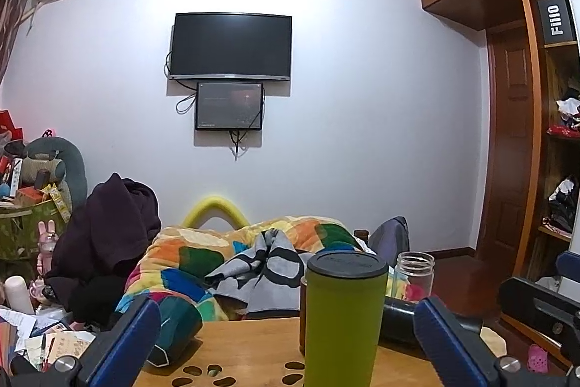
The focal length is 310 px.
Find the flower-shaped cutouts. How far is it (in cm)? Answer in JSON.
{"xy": [204, 386], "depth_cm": 31.8}
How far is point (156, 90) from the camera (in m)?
1.672
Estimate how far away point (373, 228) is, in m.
2.205
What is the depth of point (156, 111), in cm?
170.4
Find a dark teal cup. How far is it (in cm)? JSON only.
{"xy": [176, 331], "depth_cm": 35.7}
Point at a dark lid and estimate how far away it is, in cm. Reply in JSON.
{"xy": [347, 265], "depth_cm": 23.1}
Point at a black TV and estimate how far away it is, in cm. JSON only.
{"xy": [231, 45], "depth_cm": 164.1}
